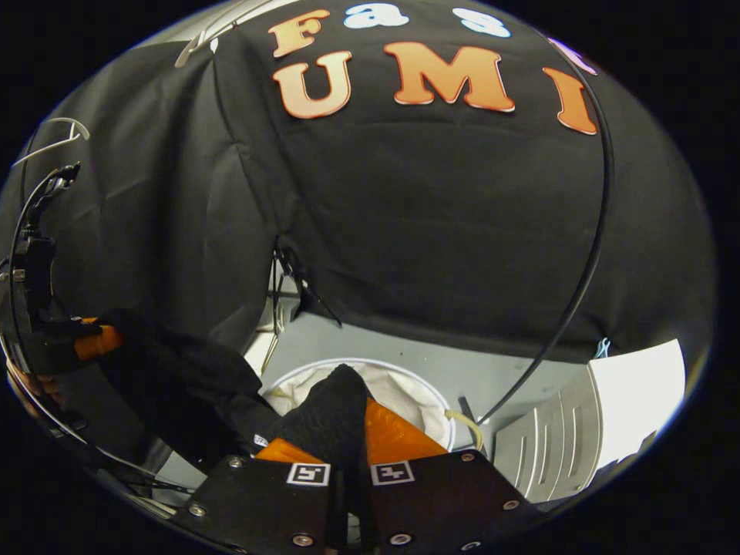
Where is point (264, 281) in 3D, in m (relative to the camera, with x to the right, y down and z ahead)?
(-0.495, 0.021, 1.080)

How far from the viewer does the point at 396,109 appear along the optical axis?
1.915 feet

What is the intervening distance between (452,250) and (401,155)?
0.405 metres

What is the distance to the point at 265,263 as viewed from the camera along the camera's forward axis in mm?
1050

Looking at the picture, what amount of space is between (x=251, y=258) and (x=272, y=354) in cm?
53.6

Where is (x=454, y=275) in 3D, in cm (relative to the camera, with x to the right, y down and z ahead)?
(32.5, -0.9, 90.9)

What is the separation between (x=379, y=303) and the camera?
1146 mm

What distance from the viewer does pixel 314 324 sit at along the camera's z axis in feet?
4.112

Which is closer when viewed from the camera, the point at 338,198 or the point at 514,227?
the point at 514,227

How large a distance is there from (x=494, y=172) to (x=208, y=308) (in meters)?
1.263

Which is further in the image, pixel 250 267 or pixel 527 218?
pixel 250 267

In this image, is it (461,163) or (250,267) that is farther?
(250,267)

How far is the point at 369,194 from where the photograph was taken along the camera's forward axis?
2.647 ft

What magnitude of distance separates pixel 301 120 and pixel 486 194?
0.686 metres

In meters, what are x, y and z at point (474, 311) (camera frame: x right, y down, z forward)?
(0.455, 0.160, 0.993)

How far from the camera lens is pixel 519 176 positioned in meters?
0.591

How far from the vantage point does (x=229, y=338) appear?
105.3cm

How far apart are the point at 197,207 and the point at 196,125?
407 millimetres

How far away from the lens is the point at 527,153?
21.05 inches

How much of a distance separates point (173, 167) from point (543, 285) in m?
1.492

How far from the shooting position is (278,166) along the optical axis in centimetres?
82.6
